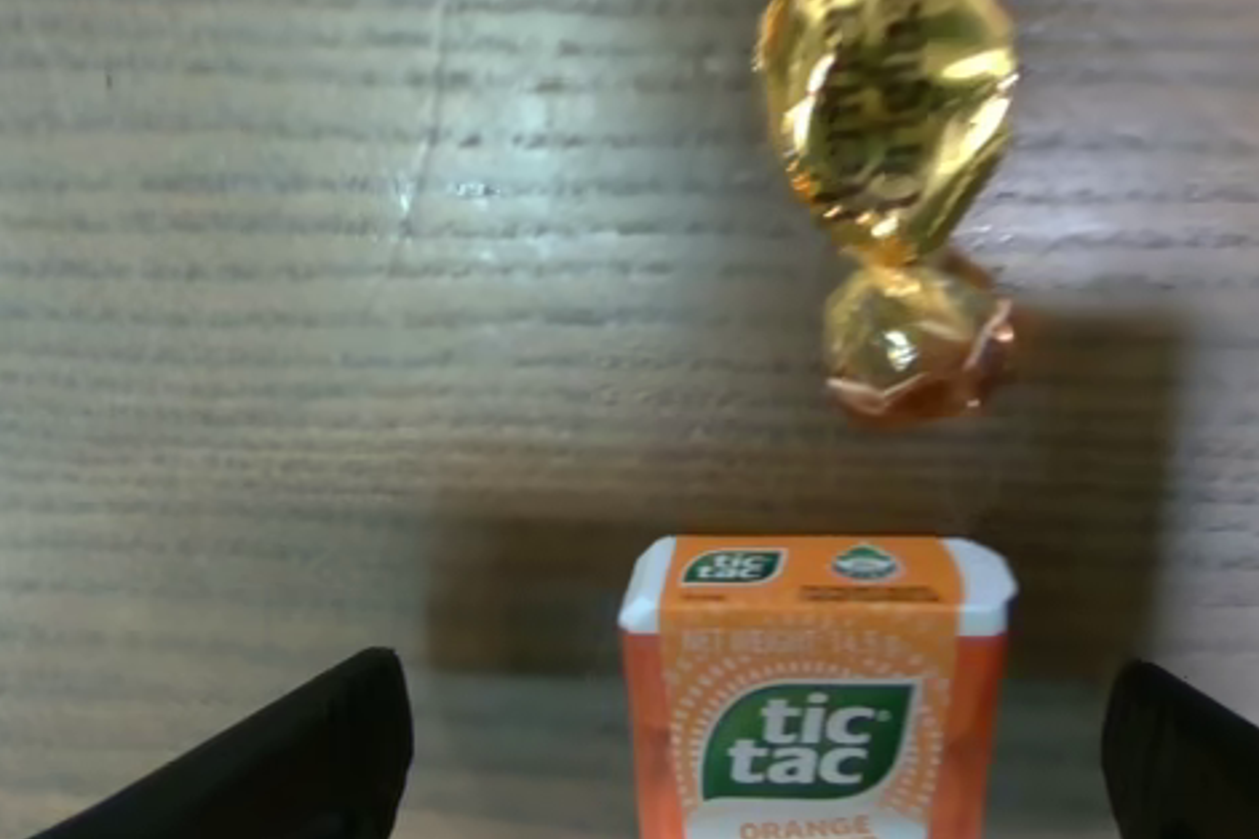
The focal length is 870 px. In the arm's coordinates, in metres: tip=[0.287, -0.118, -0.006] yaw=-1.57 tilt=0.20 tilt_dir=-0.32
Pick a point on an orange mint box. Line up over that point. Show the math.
Orange mint box: at (813, 706)
Spot straight below the gripper: (740, 712)
Gap right in the picture ≈ 0.007 m
Gap up in the picture ≈ 0.008 m
Picture right, in the arm's axes = (cos(yaw), sin(yaw)) = (cos(-1.57), sin(-1.57)) = (0.001, -1.000)
Picture up, in the arm's axes = (-sin(yaw), cos(yaw)) = (1.000, 0.001)
Move = gap right × picture right + gap up × picture up = 0.007 × (0.001, -1.000) + 0.008 × (1.000, 0.001) = (0.008, -0.007) m
New position = tip + move = (0.287, -0.118) + (0.008, -0.007) = (0.295, -0.125) m
Length of the move = √(0.008² + (-0.007)²) = 0.011 m
Already lined up (within 0.02 m)? 0.011 < 0.02, so yes
